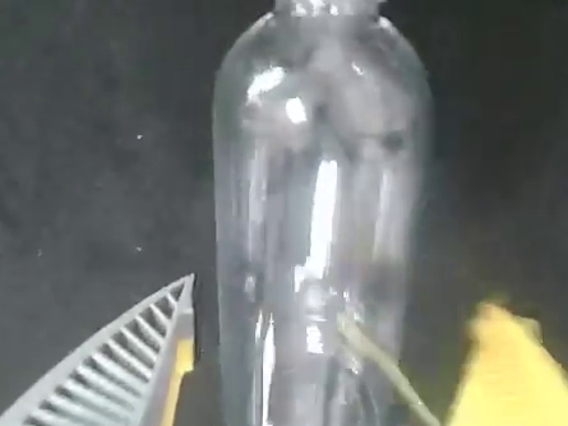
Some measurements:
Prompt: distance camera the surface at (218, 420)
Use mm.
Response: ~182 mm

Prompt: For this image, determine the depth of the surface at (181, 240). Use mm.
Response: ~157 mm

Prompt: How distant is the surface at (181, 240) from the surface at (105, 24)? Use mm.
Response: ~58 mm

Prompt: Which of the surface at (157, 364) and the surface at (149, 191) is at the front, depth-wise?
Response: The surface at (157, 364)

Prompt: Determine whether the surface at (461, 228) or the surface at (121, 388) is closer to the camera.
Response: The surface at (121, 388)

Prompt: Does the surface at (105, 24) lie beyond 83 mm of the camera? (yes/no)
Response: Yes

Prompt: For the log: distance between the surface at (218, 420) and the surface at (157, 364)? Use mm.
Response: ~89 mm

